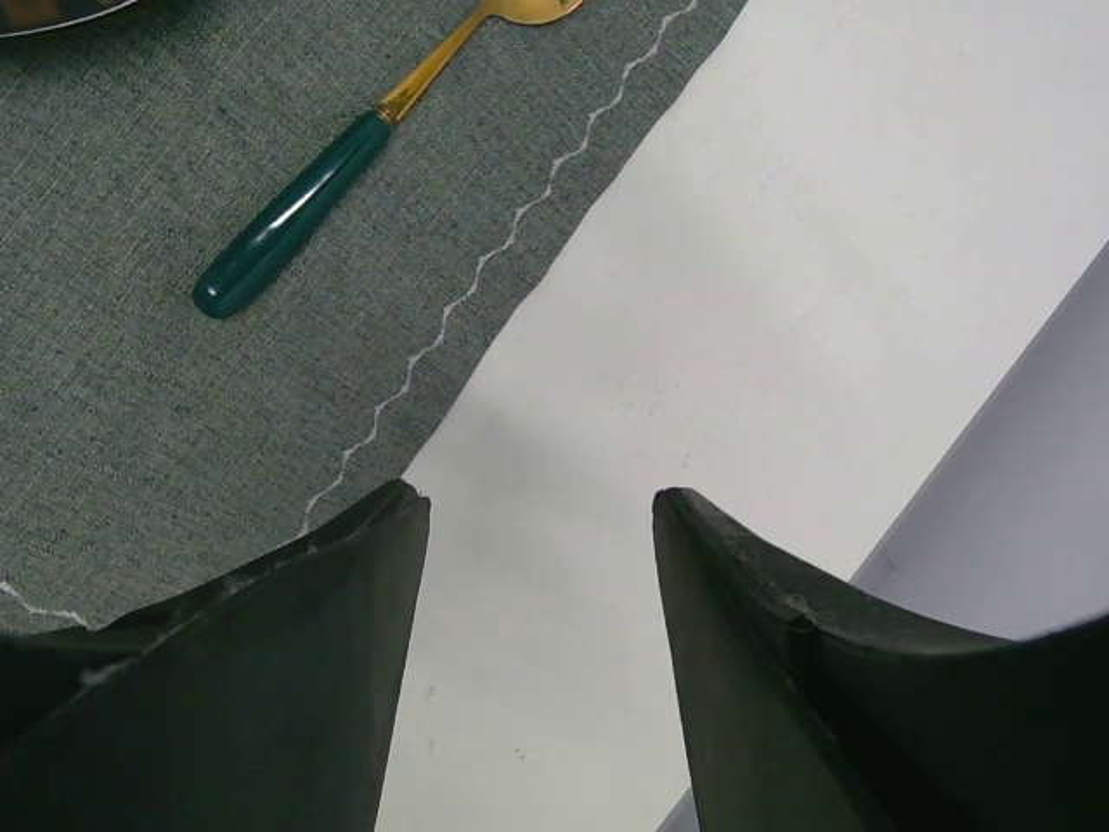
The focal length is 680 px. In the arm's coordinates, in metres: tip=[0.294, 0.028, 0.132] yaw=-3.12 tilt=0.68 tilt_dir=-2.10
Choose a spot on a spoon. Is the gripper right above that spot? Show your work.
Spoon: at (274, 234)
Where the gripper would land: (418, 371)
Error right in the picture ≈ -0.045 m
Error up in the picture ≈ 0.050 m
Picture right, in the arm's axes = (cos(yaw), sin(yaw)) = (cos(-3.12), sin(-3.12)) = (-1.000, -0.022)
Picture up, in the arm's axes = (-sin(yaw), cos(yaw)) = (0.022, -1.000)
Move = error right · picture right + error up · picture up = -0.045 · (-1.000, -0.022) + 0.050 · (0.022, -1.000) = (0.046, -0.049) m
Target = tip + move = (0.294, 0.028) + (0.046, -0.049) = (0.340, -0.021) m
Length of the move = √(0.046² + (-0.049)²) = 0.067 m
Lined up (within 0.02 m)? 0.067 ≥ 0.02, so no
